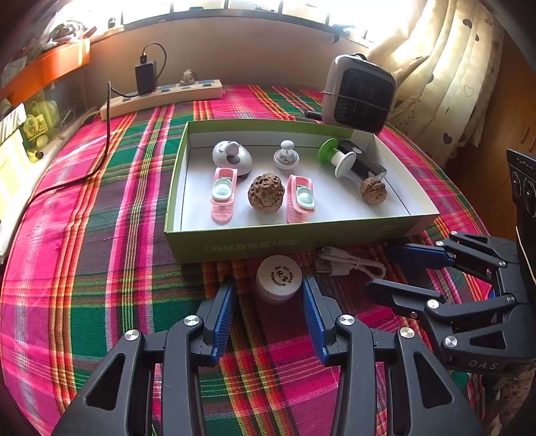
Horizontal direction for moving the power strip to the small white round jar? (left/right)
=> right
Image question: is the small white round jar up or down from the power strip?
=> down
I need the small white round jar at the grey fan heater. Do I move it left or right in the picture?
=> right
